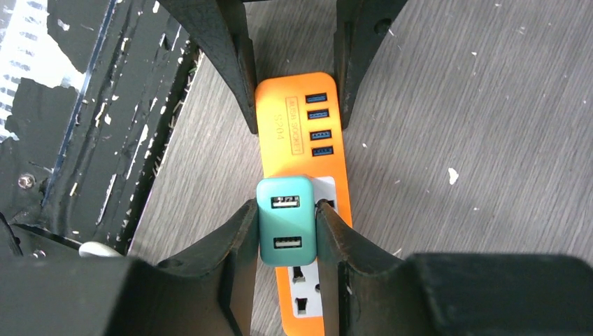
Distance, the spot at [480, 127] to the spot at [380, 91] (inches)?
Answer:
2.8 inches
Distance, the spot at [129, 250] to the spot at [217, 113] (inches)?
Answer:
4.6 inches
Distance, the spot at [66, 58] to the spot at [156, 94] (inches)?
Answer:
2.8 inches
What's the distance from my viewpoint to the spot at [480, 127] (inches)?
Answer:
7.9 inches
Camera-to-spot at [156, 94] range (inches)?
Answer:
8.3 inches
From this vantage point, how far off is the spot at [380, 91] (inches)?
Answer:
8.0 inches
Estimate how far from the lens the spot at [217, 113] is. (Unit: inches)
Answer:
8.3 inches
Estimate depth: the spot at [129, 250]. (Unit: inches)
Answer:
8.5 inches
